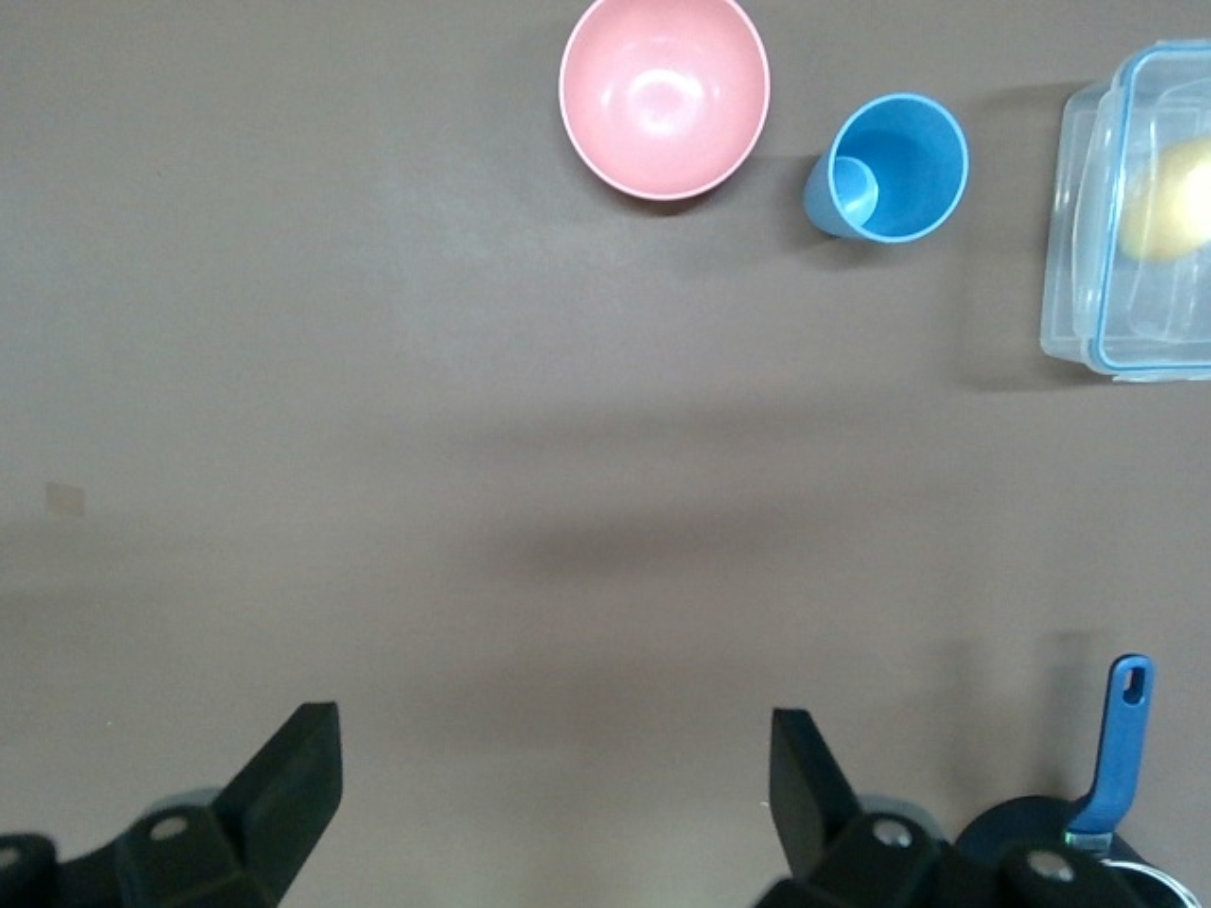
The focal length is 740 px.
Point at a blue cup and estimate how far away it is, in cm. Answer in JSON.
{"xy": [890, 180], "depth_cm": 51.0}
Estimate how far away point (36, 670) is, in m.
0.595
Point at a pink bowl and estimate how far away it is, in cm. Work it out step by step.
Position in the image: (663, 76)
Edge pixels: (561, 100), (769, 100)
Span in the image = 769 - 561 = 208 px
Physical span ≈ 13.7 cm
Depth = focal length · physical span / span in the image = 740 · 13.7 / 208 = 48.7 cm
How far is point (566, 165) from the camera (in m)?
0.526
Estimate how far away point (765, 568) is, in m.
0.586
